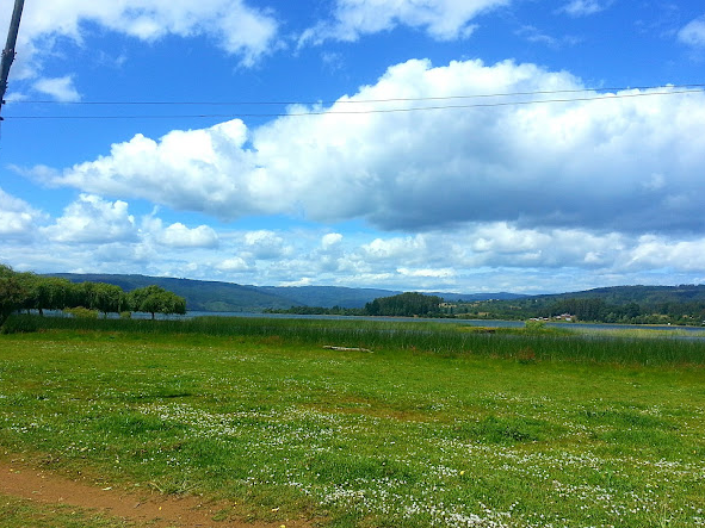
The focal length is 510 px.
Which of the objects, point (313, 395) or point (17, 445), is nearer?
point (17, 445)

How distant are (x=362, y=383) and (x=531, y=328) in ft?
210

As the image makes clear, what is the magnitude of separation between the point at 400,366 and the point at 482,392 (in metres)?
11.5

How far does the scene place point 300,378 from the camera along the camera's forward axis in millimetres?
21989

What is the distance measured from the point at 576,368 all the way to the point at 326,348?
62.9 ft

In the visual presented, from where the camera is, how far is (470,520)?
22.7ft

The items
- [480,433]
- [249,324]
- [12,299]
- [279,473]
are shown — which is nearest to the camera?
[279,473]

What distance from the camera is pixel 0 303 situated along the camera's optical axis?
43355 mm

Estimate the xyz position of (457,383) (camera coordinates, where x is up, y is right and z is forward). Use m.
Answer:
(-5.52, 4.84, 23.54)

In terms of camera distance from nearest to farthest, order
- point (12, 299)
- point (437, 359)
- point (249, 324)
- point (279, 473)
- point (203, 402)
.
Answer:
1. point (279, 473)
2. point (203, 402)
3. point (437, 359)
4. point (12, 299)
5. point (249, 324)

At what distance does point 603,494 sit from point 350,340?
38191 millimetres

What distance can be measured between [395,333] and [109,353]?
2587 cm

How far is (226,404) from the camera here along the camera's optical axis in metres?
15.0

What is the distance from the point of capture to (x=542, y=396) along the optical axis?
66.0ft

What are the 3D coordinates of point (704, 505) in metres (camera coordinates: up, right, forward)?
(-3.69, 5.36, 7.76)

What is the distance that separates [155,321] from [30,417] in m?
45.8

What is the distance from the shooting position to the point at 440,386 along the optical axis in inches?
848

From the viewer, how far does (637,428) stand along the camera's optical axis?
13787mm

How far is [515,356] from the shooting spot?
123 ft

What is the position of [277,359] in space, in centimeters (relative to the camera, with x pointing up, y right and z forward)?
(-609, -477, 3240)

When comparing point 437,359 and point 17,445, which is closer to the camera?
point 17,445

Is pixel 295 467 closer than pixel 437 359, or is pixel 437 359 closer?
pixel 295 467

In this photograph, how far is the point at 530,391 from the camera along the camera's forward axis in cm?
2152
